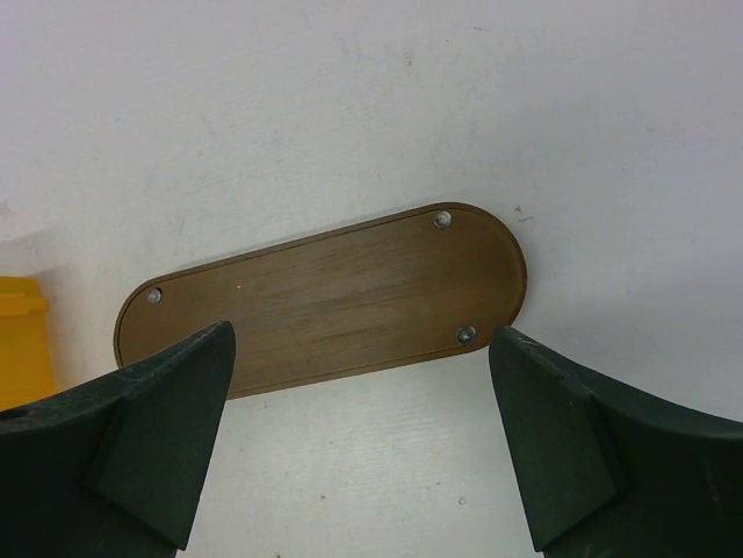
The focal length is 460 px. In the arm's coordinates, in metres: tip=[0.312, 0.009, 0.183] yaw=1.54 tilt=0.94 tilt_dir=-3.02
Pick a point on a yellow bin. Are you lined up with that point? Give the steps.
Yellow bin: pixel (27, 377)
Where the gripper would land if lowered straight down: (412, 319)
Gap right in the picture ≈ -0.308 m
Gap up in the picture ≈ -0.050 m
Picture right, in the arm's axes = (cos(yaw), sin(yaw)) = (cos(1.54), sin(1.54)) = (0.031, 1.000)
Picture up, in the arm's axes = (-sin(yaw), cos(yaw)) = (-1.000, 0.031)
Move = gap right × picture right + gap up × picture up = -0.308 × (0.031, 1.000) + (-0.050) × (-1.000, 0.031) = (0.040, -0.310) m
Target = tip + move = (0.312, 0.009) + (0.040, -0.310) = (0.352, -0.301) m
Distance to move = √(0.040² + (-0.310)²) = 0.313 m
Lined up (within 0.02 m)? 0.313 ≥ 0.02, so no
